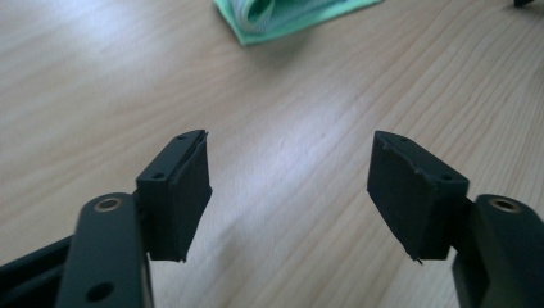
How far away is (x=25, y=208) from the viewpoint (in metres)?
0.14

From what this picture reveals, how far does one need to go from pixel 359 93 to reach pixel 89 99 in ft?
0.59

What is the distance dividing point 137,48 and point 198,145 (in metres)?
0.15

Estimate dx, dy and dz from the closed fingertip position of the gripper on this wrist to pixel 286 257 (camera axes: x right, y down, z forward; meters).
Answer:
(-0.003, 0.045, 0.026)

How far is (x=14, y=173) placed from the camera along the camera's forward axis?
0.501 feet

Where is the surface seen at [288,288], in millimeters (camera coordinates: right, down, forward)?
(8, 64, 132)

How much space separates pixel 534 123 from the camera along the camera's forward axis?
0.18m

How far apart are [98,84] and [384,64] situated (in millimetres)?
201

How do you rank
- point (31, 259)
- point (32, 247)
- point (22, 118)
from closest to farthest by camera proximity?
point (31, 259), point (32, 247), point (22, 118)

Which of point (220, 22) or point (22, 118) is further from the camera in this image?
point (220, 22)

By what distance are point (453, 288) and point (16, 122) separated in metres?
0.26

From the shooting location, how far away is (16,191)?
0.486 ft

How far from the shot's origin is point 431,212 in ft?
0.24

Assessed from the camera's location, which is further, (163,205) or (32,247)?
(32,247)

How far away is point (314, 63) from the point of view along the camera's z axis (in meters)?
0.20

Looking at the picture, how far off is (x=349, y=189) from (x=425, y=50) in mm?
136

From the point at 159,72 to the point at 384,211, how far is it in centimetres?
16.8

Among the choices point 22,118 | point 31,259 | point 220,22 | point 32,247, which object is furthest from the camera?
point 220,22

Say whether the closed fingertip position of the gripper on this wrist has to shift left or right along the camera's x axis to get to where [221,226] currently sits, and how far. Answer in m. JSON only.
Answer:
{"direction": "left", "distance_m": 0.036}

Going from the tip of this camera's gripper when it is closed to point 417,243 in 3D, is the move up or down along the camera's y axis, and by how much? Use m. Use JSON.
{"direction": "down", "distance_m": 0.019}

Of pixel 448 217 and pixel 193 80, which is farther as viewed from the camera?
pixel 193 80

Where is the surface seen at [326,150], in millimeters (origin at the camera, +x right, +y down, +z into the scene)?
(34, -2, 167)

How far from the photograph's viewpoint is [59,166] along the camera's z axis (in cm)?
15.6

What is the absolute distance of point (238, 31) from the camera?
0.21 meters

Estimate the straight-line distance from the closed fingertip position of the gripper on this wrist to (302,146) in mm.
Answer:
57

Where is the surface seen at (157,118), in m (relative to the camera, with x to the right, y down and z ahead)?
(-0.071, -0.022, 0.174)

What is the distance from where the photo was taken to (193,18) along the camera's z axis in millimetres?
219
